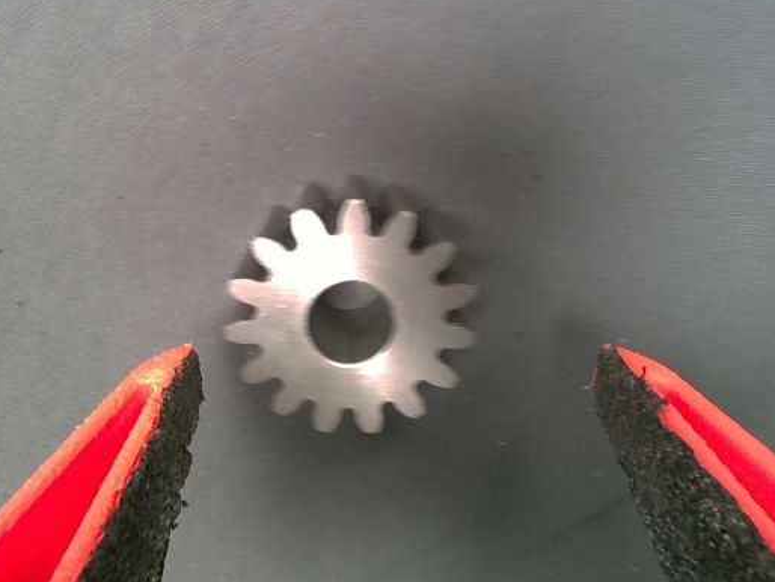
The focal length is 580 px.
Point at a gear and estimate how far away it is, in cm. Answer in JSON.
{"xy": [324, 260], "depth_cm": 9.7}
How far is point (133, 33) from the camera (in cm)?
11.3
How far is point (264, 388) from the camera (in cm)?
12.9
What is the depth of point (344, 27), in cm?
11.3
